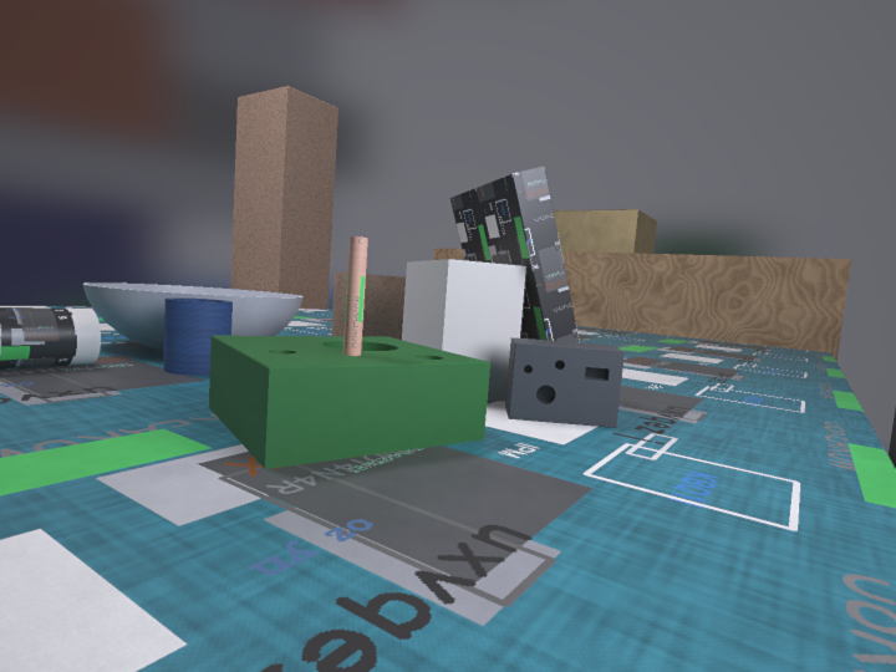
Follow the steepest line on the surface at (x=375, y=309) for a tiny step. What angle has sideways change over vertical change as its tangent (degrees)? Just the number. 0
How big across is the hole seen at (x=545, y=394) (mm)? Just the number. 12
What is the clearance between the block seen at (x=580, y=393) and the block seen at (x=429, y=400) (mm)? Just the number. 44
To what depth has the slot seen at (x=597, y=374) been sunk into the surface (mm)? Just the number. 9
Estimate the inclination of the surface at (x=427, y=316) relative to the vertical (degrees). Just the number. 0
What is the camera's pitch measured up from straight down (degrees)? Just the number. 85
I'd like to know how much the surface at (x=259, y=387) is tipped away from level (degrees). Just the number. 90
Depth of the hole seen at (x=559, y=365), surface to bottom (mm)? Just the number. 9
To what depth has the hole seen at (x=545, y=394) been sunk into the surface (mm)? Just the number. 10
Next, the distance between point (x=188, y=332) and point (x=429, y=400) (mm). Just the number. 227
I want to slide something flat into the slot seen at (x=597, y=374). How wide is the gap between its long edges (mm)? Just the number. 8
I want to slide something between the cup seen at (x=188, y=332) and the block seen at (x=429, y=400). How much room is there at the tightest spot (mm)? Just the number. 101
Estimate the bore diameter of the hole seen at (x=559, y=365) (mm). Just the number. 6
